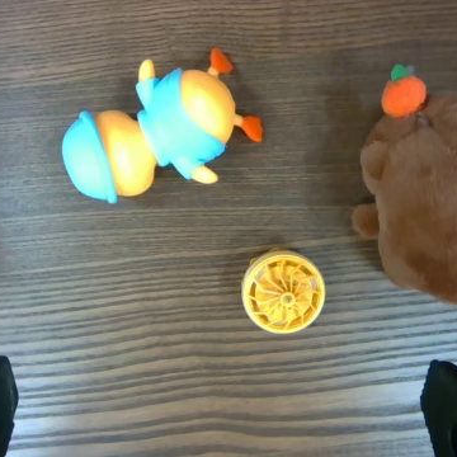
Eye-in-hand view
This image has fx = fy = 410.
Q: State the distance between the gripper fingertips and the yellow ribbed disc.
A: 160 millimetres, roughly.
